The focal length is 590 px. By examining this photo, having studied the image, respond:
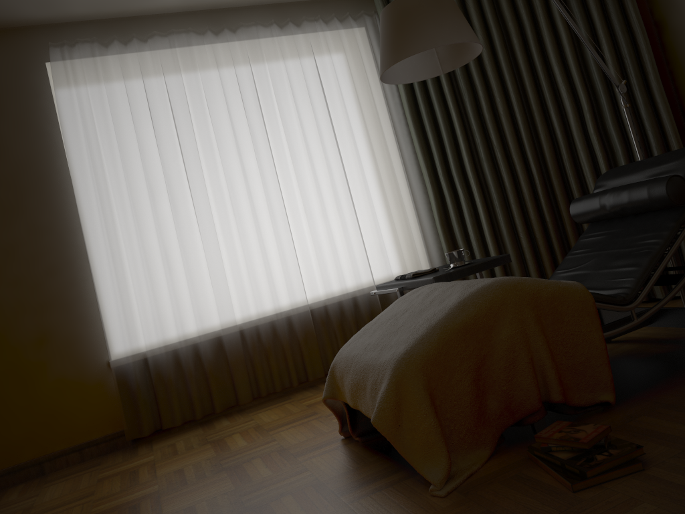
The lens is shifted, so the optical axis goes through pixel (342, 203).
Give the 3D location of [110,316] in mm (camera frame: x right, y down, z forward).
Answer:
(-1280, 624, 3264)

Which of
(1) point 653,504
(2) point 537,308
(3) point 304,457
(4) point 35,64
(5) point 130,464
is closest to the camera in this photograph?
(1) point 653,504

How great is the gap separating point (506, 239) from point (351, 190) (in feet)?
3.38

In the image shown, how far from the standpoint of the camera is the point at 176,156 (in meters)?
3.53

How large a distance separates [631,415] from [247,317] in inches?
86.2

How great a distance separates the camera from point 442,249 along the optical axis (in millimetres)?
4005

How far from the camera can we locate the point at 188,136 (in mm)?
3548

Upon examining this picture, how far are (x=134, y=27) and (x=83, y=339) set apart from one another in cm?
188

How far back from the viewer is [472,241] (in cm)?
382

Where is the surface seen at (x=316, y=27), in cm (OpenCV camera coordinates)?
(-17, -118, 395)

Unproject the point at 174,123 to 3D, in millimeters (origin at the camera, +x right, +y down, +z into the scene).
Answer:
(-1005, -482, 3544)

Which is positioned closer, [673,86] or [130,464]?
[130,464]

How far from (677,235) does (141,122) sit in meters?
2.83

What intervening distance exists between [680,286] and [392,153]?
2.11 metres

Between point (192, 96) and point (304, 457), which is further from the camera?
point (192, 96)

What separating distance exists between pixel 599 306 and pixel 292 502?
125 cm

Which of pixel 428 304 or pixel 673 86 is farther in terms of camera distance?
pixel 673 86

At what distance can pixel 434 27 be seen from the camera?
233 cm

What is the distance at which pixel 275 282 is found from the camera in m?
3.60

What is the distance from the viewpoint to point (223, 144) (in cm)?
362

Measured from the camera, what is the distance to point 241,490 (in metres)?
2.12

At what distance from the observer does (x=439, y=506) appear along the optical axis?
1.60 meters

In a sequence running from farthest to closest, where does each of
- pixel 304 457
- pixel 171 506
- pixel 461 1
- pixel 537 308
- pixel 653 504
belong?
pixel 461 1
pixel 304 457
pixel 171 506
pixel 537 308
pixel 653 504
